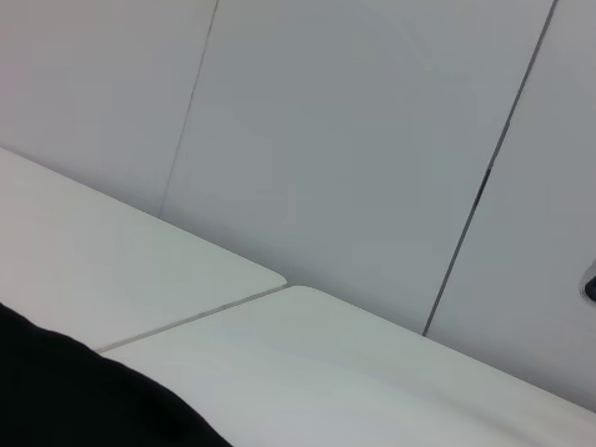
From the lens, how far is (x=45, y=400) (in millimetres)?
467

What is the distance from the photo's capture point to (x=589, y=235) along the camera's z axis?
0.840 metres

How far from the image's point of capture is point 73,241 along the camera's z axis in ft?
2.628

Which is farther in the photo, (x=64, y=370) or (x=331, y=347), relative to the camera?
(x=331, y=347)

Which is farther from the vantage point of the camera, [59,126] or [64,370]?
[59,126]

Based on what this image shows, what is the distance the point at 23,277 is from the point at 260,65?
0.419 m

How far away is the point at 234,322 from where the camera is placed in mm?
724

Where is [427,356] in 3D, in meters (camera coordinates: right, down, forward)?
(0.137, 0.141, 0.810)

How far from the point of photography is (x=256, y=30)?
37.05 inches

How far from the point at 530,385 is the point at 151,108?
573 millimetres

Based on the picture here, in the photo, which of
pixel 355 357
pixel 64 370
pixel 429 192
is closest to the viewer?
pixel 64 370

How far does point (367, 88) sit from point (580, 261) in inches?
12.04

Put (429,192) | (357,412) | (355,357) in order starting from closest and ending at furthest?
(357,412)
(355,357)
(429,192)

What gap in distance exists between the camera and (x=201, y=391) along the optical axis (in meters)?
0.567

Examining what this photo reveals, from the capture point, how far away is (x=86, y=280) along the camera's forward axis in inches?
27.89

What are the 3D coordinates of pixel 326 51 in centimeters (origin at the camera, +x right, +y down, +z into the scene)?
(3.4, -20.4, 91.6)

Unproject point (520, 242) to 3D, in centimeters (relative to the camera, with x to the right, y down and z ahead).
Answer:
(24.7, 2.2, 86.4)

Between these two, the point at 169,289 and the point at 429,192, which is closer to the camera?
the point at 169,289

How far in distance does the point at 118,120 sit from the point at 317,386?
0.531 m

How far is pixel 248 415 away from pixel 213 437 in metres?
0.084

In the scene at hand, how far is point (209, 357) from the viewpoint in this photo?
2.065 feet

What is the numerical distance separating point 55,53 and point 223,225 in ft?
1.087

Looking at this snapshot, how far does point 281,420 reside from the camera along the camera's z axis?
56.4cm
